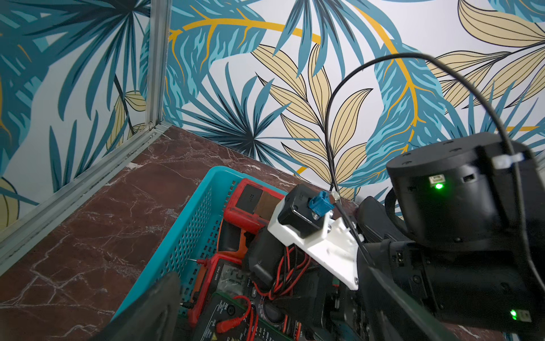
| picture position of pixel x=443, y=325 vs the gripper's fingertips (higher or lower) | lower |
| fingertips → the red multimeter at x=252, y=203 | 24 cm |
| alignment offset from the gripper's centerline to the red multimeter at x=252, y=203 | left by 3 cm and down by 11 cm |
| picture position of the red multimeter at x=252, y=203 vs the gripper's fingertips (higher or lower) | higher |
